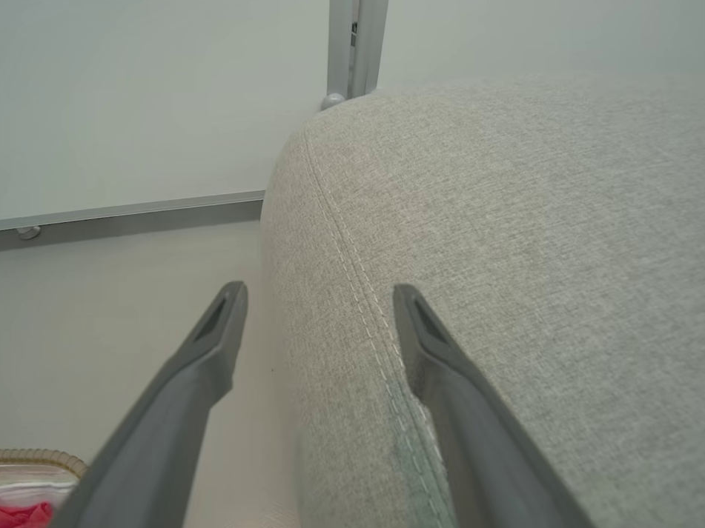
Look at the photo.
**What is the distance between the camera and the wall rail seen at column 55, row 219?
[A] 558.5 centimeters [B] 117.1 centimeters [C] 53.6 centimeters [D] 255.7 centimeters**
C

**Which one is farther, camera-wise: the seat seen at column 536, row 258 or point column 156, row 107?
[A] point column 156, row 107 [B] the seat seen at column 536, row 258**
A

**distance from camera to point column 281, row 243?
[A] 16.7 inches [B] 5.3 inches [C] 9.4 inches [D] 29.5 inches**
C

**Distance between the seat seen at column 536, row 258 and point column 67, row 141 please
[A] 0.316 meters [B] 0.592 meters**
B

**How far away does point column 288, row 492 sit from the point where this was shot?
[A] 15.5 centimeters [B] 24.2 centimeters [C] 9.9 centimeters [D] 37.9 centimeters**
D

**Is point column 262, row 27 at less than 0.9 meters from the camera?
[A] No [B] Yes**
B

